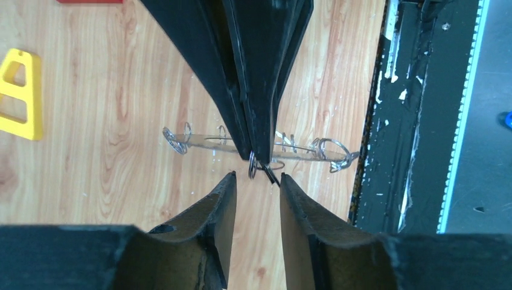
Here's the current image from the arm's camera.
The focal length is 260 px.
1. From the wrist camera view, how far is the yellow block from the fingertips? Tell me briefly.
About 430 millimetres straight-line.
